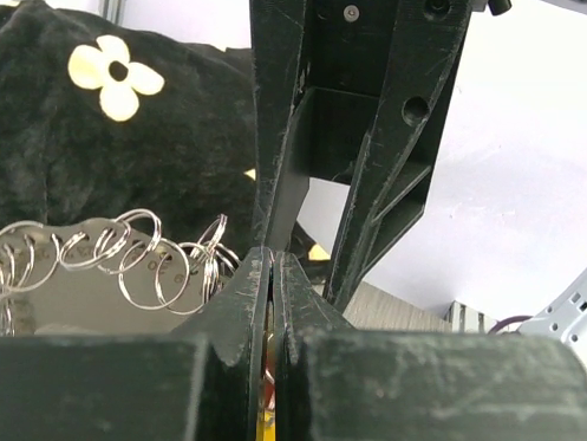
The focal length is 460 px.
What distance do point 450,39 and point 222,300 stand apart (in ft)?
0.359

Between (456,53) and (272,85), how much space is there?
63 mm

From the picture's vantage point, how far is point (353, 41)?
0.171 meters

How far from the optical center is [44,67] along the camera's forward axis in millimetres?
433

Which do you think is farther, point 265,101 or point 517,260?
point 517,260

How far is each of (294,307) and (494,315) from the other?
75.2 centimetres

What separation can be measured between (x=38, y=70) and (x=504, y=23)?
56.6cm

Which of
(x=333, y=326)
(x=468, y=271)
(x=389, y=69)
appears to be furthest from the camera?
(x=468, y=271)

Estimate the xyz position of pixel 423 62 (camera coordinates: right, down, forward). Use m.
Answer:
(0.042, -0.052, 0.151)

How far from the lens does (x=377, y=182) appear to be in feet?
0.525

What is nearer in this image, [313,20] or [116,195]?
[313,20]

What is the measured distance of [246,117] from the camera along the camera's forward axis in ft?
1.937

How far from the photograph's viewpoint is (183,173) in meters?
0.526

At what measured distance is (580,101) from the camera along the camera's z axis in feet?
2.025

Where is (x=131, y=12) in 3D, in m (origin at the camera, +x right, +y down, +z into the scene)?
(-0.282, -0.362, 0.781)

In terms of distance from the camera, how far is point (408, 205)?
0.205 metres

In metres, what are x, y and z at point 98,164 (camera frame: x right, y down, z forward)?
(-0.199, -0.057, 0.464)

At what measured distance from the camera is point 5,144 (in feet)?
1.329

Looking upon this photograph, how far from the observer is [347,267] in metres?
0.161

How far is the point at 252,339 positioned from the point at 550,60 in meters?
0.673

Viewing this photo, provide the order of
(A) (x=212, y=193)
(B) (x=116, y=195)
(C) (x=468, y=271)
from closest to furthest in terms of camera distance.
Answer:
1. (B) (x=116, y=195)
2. (A) (x=212, y=193)
3. (C) (x=468, y=271)

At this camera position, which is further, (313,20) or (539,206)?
(539,206)

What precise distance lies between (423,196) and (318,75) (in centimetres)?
7.0
